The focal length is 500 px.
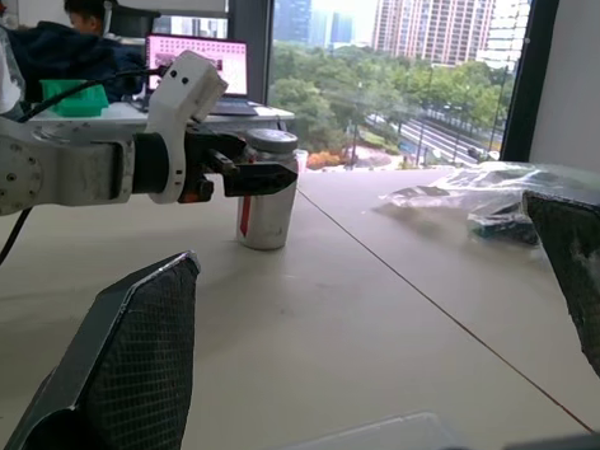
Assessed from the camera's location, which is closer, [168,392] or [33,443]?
[33,443]

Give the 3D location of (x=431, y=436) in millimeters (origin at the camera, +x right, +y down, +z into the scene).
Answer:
(71, 115, 272)

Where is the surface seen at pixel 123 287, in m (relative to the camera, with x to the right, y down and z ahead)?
(-0.028, 0.010, 0.079)

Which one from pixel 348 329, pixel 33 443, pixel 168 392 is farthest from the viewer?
pixel 348 329

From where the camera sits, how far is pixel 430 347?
362 millimetres

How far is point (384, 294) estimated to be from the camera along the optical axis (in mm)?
437

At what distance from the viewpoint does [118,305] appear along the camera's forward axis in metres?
0.074

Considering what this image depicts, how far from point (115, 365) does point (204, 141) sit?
35.3 cm

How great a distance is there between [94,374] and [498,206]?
0.565 metres

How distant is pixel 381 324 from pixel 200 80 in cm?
23.2

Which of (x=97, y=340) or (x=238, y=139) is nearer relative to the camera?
(x=97, y=340)

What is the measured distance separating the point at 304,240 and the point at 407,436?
0.285 meters

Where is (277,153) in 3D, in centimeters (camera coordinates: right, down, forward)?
(-2.0, -6.5, 45.2)

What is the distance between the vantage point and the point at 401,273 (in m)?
0.477

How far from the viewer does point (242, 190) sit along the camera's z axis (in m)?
0.421

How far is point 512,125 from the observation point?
0.835 m

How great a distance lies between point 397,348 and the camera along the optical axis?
0.358 m

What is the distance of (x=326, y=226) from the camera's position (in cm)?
57.2

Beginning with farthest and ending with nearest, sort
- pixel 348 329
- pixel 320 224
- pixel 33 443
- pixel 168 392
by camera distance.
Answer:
pixel 320 224, pixel 348 329, pixel 168 392, pixel 33 443

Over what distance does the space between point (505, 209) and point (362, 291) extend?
234 mm

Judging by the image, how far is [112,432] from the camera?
2.54 inches

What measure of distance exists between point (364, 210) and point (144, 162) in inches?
12.87

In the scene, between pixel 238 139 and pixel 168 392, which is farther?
pixel 238 139
